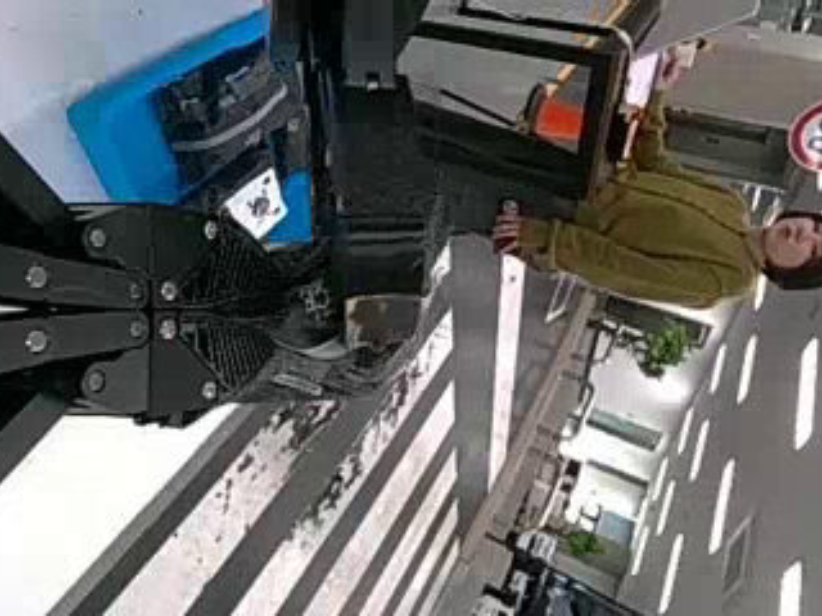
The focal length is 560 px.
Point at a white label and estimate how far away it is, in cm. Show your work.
Pixel: (258, 209)
Opposite edges: (246, 185), (276, 223)
Apparent size = sqrt((276 - 246)^2 + (223 - 185)^2) = 48 px
Actual size ≈ 5.0 cm
Depth = focal length * actual size / apparent size = 560 * 5.0 / 48 = 58.3 cm
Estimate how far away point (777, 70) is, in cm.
455.8
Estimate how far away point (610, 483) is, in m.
8.18
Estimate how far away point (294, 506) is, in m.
2.49
